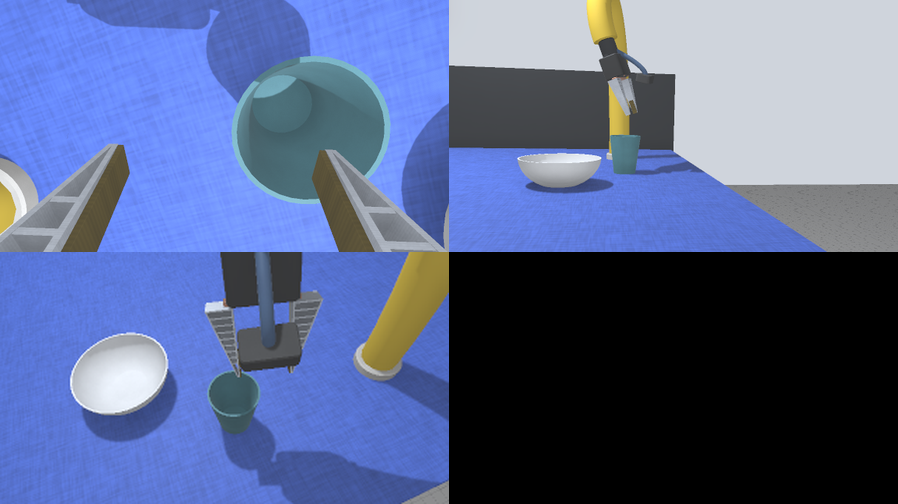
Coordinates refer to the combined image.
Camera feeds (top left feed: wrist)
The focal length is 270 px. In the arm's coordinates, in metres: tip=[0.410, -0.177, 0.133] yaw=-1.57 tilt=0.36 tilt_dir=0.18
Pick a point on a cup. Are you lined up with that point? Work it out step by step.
Cup: pixel (308, 124)
Where the gripper would land: (233, 97)
Error right in the picture ≈ 0.068 m
Error up in the picture ≈ -0.021 m
Picture right, in the arm's axes = (cos(yaw), sin(yaw)) = (cos(-1.57), sin(-1.57)) = (0.001, -1.000)
Picture up, in the arm's axes = (-sin(yaw), cos(yaw)) = (1.000, 0.001)
Move = error right * picture right + error up * picture up = 0.068 * (0.001, -1.000) + (-0.021) * (1.000, 0.001) = (-0.021, -0.068) m
Target = tip + move = (0.410, -0.177) + (-0.021, -0.068) = (0.389, -0.245) m
Distance to move = sqrt((-0.021)^2 + (-0.068)^2) = 0.071 m
Lined up (within 0.02 m)? 0.071 >= 0.02, so no
